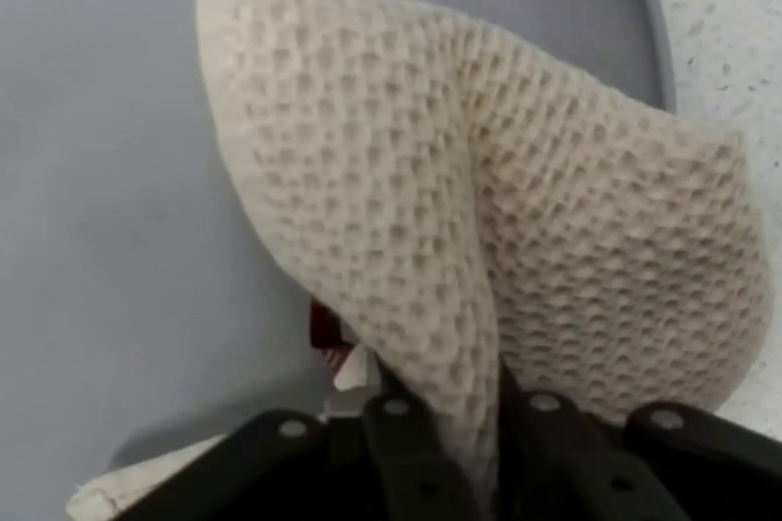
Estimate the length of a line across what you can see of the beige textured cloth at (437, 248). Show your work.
True span ≈ 6.6 cm
Opposite edges: (387, 362), (529, 45)
Apparent span = √((529 − 387)² + (362 − 45)²) = 347 px
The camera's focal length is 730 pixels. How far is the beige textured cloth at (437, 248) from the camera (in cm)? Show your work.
Depth = focal length × true span ÷ apparent span = 730 × 6.6 ÷ 347 = 13.9 cm
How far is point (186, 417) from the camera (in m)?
0.22
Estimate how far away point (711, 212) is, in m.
0.14
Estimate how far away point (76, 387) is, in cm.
21.1
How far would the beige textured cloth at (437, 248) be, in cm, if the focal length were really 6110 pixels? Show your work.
Depth = focal length × true span ÷ apparent span = 6110 × 6.6 ÷ 347 = 116.2 cm
